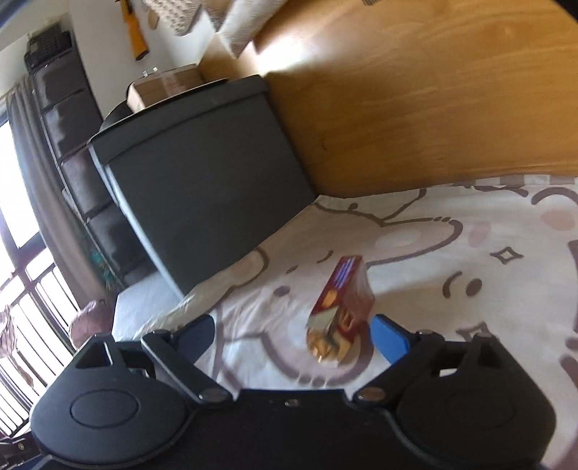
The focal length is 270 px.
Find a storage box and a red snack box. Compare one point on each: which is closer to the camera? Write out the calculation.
Storage box: at (153, 89), depth ~ 56.4 cm
Red snack box: at (346, 300), depth ~ 21.1 cm
Depths: 21.1 < 56.4
Closer to the camera: red snack box
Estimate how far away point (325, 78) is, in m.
0.398
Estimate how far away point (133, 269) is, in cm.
102.0
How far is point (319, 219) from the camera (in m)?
0.537
